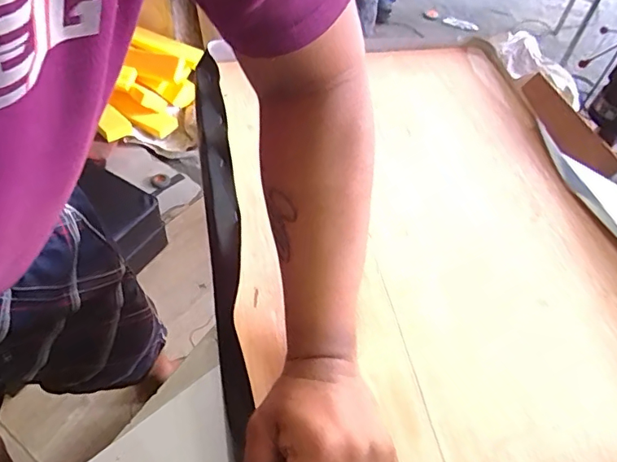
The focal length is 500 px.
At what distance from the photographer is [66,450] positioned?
3.897ft

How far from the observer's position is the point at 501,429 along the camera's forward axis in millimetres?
431

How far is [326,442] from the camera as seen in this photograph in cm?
33.7

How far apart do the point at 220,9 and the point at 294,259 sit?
0.631 ft

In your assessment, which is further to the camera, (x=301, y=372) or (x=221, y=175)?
(x=221, y=175)

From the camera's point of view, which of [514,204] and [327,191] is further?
[514,204]

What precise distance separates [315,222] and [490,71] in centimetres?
53.7

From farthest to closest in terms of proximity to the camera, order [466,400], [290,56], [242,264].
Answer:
[242,264] > [466,400] > [290,56]

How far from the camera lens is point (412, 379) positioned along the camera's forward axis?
1.473 ft

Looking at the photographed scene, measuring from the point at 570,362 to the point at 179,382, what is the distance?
1.292ft

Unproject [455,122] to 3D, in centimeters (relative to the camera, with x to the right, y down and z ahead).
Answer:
(19.9, -15.0, 70.6)

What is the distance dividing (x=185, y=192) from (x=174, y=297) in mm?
473

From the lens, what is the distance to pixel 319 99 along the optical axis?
370 millimetres

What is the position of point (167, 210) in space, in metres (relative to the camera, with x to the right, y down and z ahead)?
(-0.505, -0.073, 1.735)

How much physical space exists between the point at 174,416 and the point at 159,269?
111.7 cm

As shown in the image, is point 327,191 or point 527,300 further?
point 527,300

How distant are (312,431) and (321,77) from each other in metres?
0.250

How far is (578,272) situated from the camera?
0.549 meters

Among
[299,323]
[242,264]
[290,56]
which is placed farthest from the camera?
[242,264]

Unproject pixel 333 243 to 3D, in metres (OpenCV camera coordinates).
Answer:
(0.018, 0.010, 0.396)

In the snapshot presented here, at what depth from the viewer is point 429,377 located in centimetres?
45.4

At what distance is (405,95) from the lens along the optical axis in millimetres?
726

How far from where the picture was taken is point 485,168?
2.112 feet
